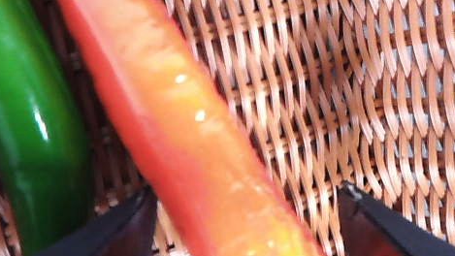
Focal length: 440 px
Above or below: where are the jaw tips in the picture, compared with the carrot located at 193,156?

below

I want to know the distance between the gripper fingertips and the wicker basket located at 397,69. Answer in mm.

69

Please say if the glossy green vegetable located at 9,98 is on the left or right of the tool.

left

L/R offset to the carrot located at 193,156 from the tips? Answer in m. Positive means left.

+0.016

